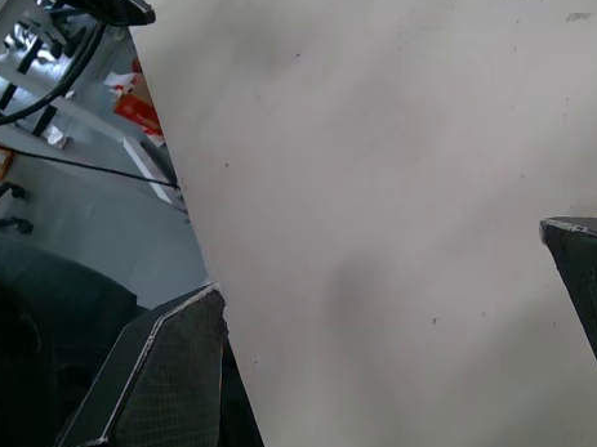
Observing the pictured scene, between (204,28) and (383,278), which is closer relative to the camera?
(383,278)

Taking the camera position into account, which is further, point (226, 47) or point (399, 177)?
point (226, 47)

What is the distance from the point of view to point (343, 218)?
16.4 centimetres

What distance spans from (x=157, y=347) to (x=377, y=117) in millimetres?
120

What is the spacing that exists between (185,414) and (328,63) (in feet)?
0.515

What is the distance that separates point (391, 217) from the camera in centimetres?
15.1

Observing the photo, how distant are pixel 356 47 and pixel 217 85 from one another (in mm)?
83

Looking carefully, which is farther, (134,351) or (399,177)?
(399,177)

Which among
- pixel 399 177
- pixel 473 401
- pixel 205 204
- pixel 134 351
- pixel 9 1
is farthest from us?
pixel 9 1

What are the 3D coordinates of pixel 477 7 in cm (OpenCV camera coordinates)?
(5.9, -7.2, 16.3)

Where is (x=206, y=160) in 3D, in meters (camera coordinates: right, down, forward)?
(-0.040, -0.028, 0.232)

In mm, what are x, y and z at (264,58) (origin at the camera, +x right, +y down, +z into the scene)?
(-15, -74, 232)

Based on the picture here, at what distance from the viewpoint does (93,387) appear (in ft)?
0.231

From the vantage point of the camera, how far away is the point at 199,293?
0.327ft

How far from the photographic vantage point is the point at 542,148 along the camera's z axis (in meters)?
0.126

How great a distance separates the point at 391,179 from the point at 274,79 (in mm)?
89

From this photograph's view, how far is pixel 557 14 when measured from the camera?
0.142 m

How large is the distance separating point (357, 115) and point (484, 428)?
0.113 m

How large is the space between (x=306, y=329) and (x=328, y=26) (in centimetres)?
12.7

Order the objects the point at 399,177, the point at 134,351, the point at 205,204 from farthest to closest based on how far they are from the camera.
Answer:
1. the point at 205,204
2. the point at 399,177
3. the point at 134,351

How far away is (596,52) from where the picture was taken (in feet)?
0.421

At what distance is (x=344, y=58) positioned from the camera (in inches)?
7.72

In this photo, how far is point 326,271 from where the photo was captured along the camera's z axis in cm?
16.0
